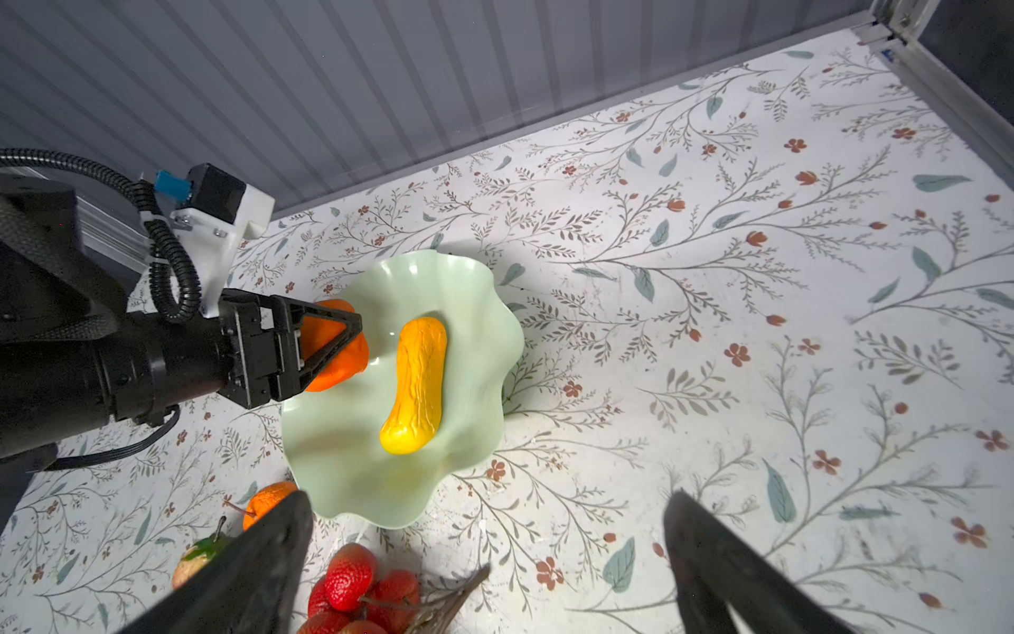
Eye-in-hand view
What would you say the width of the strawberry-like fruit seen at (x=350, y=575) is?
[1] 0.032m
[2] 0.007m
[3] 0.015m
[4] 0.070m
1
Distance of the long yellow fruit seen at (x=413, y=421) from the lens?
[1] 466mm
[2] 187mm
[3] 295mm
3
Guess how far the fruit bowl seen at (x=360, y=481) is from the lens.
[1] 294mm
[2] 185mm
1
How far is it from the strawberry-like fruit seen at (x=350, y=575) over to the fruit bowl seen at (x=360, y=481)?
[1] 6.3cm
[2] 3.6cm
1
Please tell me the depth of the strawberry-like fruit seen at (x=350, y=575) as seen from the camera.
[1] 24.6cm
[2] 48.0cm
1
